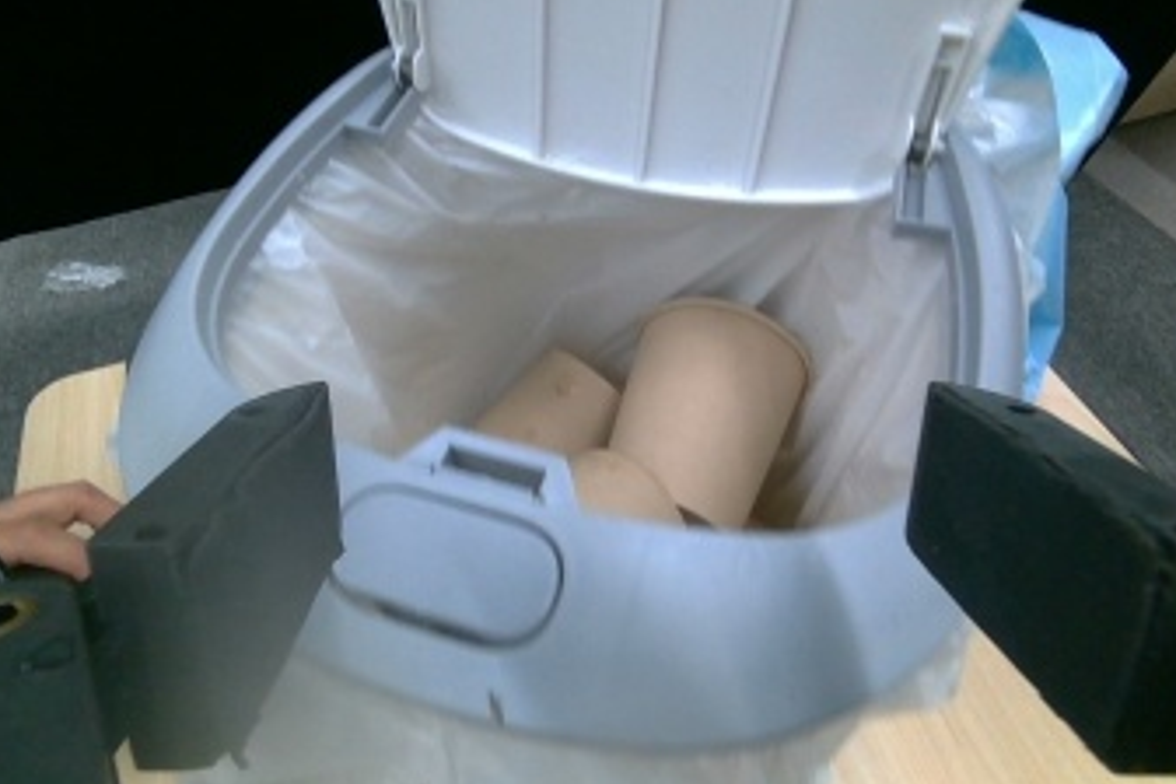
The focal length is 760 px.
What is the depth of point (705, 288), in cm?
28.8
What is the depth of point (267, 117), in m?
1.242
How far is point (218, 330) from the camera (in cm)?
17.3
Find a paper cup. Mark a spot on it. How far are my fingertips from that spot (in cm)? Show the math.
Where the fingertips would meet: pixel (615, 421), depth ~ 11.2 cm
Paper cup: pixel (712, 393), depth ~ 27.7 cm
Forward = object depth - fingertip depth = 27.7 - 11.2 = 16.5 cm
Right of the fingertips ~ 4.8 cm
Down from the fingertips ~ 0.0 cm
Total distance = sqrt(forward**2 + right**2 + down**2) = sqrt(16.5**2 + 4.8**2 + 0.0**2) = 17.2 cm
